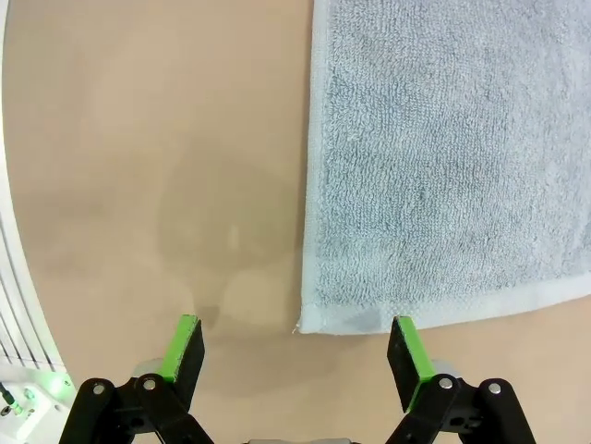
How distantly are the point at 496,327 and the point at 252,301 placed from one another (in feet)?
0.46

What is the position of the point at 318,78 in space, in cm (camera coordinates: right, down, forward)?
(0.8, -5.9, 12.2)

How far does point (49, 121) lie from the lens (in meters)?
0.12

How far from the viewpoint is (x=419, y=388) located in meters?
0.09

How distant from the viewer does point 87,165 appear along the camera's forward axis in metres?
0.12

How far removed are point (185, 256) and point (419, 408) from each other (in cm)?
10.9

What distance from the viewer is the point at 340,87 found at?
0.406ft

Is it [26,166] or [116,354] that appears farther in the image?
[116,354]

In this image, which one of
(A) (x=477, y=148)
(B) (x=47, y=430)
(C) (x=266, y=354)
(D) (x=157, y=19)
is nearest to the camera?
(D) (x=157, y=19)

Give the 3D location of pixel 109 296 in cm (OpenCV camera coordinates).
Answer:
(-9.1, 3.3, 14.3)

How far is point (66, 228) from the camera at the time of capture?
13.1cm

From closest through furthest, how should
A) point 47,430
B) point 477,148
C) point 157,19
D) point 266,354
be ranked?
point 157,19, point 477,148, point 266,354, point 47,430

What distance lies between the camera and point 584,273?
6.40 inches

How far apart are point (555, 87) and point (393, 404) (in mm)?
203

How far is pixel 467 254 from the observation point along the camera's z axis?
0.492 ft

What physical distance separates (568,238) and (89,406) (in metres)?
0.24

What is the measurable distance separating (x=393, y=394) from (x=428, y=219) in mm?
106

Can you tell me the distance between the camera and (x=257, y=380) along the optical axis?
16.3 cm

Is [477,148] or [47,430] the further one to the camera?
[47,430]

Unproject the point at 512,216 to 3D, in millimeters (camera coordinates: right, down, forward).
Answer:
(109, -6, 146)

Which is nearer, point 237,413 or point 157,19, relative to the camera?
point 157,19

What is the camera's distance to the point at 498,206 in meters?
0.14

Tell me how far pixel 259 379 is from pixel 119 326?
78 millimetres
